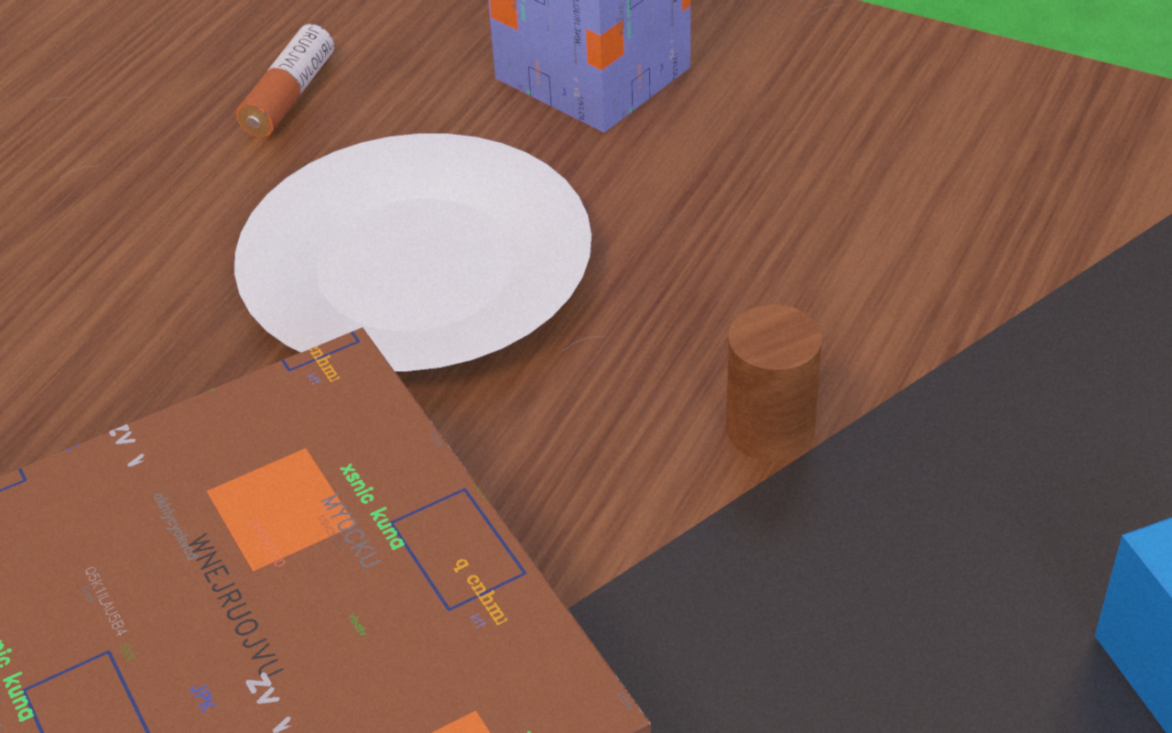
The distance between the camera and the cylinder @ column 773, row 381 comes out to 0.643 m.
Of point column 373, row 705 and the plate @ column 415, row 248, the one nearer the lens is point column 373, row 705.
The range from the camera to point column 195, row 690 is 0.545 m.
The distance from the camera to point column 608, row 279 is 0.746 m.
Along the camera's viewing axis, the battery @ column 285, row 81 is 0.824 m out.
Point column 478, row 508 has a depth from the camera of 0.591 m.
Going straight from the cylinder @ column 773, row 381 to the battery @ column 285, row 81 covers 0.304 m.
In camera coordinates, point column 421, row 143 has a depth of 0.793 m.
